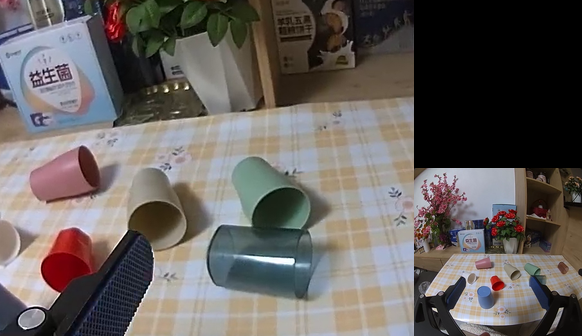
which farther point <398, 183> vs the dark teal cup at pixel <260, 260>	Point <398, 183>.
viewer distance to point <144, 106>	91.2 cm.
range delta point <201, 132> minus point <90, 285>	60.9 cm.
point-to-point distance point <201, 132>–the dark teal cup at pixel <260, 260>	37.5 cm.
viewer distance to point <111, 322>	9.4 cm.
